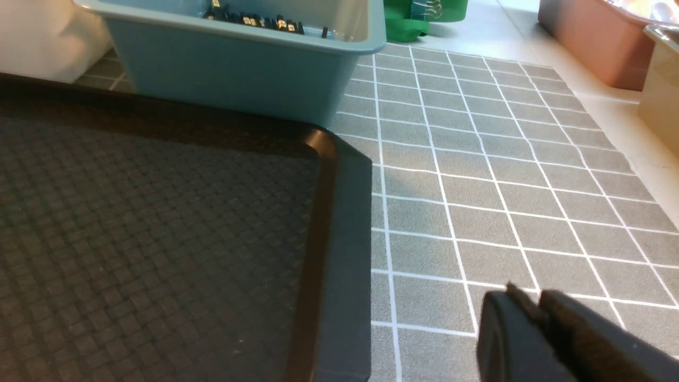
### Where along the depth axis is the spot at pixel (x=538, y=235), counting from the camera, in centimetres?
Roughly 40.0 centimetres.

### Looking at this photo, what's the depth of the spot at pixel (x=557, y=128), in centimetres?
58.8 centimetres, roughly.

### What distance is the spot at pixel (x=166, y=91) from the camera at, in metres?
Depth: 0.449 metres.

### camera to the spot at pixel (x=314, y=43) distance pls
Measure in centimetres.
39.1 centimetres, roughly.

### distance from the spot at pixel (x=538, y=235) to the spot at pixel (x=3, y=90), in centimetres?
Roughly 47.4 centimetres.

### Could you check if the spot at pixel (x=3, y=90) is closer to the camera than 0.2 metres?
Nope.

